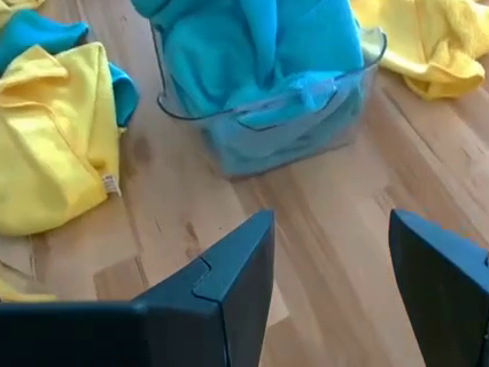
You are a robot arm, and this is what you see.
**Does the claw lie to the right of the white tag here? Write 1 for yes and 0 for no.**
1

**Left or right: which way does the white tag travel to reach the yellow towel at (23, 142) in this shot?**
left

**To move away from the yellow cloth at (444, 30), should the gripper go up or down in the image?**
down

